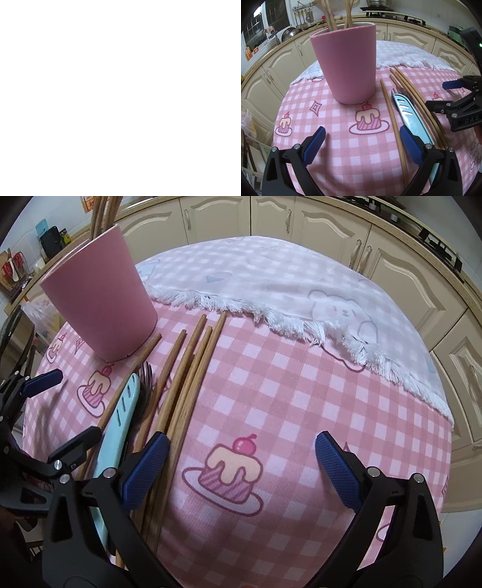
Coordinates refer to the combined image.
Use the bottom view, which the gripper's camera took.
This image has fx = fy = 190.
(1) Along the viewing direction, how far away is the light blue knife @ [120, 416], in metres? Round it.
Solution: 0.11 m
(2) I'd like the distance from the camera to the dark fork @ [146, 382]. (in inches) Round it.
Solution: 5 in
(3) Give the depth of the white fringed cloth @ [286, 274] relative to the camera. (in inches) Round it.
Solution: 8 in
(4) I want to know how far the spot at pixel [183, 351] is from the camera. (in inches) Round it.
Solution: 6 in
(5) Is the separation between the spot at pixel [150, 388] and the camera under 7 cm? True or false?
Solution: False
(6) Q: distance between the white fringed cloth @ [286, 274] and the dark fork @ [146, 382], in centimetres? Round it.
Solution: 19 cm
